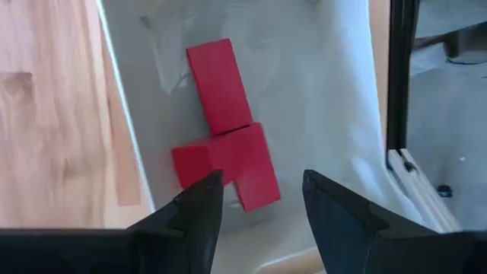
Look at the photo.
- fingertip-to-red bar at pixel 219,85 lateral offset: Left 28 mm
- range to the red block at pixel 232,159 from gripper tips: 64 mm
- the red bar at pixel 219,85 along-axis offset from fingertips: 77 mm
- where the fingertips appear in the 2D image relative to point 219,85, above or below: Below
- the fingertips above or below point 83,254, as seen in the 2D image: Above
